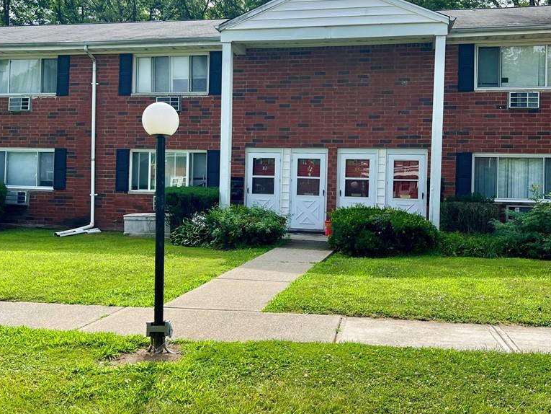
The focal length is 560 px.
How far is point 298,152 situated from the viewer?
14.0 meters

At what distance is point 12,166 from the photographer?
1550cm

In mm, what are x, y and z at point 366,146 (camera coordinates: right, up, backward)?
(2217, 1476, -13551)

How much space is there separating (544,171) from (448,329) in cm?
876

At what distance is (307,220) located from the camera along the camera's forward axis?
550 inches

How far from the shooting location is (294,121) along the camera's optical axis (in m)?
14.0

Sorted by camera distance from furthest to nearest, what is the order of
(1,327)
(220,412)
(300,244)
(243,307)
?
(300,244) → (243,307) → (1,327) → (220,412)

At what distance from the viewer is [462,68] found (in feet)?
42.2

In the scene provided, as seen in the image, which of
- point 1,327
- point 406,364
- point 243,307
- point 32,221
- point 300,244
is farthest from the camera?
point 32,221

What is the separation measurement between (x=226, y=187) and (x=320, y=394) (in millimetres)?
9719

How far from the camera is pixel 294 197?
46.0ft

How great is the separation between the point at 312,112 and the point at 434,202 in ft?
12.3

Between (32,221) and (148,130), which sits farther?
(32,221)

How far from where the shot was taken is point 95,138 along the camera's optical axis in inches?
583

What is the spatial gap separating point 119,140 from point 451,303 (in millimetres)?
10682

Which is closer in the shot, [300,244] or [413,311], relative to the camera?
[413,311]

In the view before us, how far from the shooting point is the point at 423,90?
13.2 m

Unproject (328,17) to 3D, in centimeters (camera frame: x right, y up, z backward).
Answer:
(118, 425, -1245)

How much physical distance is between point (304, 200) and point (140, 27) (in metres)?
7.58

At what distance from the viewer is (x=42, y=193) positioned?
598 inches

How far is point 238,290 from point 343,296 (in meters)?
1.44

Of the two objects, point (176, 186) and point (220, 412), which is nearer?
point (220, 412)

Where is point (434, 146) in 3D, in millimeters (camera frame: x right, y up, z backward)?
(3472, 1328, -12162)
